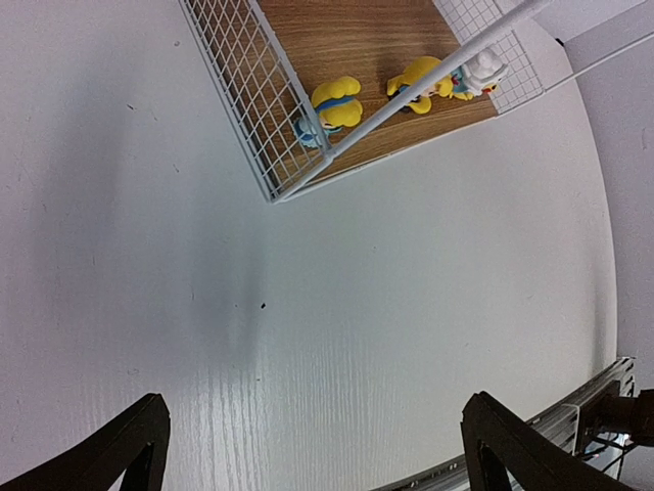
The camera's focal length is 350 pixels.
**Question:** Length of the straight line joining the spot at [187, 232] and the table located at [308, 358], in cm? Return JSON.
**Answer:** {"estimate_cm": 11.1}

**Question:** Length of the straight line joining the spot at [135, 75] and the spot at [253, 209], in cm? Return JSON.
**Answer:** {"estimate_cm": 12.6}

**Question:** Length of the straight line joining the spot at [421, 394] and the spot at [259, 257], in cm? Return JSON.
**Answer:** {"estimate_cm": 17.1}

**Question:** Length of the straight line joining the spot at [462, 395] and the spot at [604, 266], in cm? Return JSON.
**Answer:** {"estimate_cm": 44.5}

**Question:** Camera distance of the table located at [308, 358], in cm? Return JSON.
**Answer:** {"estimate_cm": 22.0}

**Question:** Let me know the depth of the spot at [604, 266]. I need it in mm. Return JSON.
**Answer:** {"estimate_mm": 477}

